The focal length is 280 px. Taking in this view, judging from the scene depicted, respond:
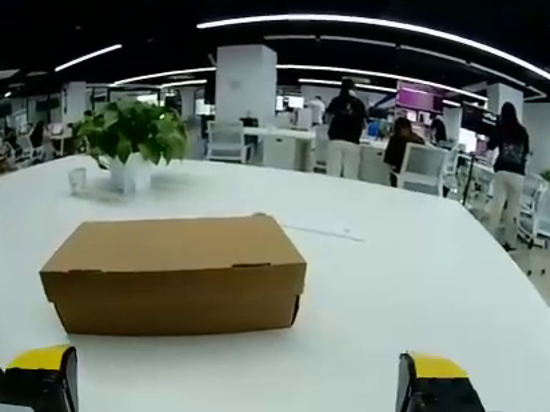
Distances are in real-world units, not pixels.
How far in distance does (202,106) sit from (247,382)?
6.146 metres

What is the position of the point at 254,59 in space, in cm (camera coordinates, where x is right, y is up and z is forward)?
(-34.6, 308.6, 535.0)

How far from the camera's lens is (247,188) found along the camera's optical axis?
0.918 m

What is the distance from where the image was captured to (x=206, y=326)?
0.297m

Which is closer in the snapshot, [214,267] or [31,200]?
[214,267]

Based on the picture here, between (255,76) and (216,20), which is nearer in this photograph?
(216,20)

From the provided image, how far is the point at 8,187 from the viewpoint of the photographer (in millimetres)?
856

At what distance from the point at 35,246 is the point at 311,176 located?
1.012 m

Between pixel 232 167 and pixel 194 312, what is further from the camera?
pixel 232 167

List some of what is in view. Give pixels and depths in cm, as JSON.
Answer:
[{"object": "potted plant", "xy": [134, 140], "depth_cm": 73.2}]

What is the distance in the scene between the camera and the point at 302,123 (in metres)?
5.679

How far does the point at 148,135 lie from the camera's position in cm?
76.2

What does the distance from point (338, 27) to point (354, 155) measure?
3106 mm

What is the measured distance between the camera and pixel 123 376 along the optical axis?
0.218 meters

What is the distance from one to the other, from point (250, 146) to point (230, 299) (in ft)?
11.271

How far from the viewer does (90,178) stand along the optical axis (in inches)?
38.75

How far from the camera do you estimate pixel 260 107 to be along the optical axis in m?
5.598

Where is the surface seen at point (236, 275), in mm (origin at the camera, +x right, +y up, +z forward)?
(-38, -71, 281)
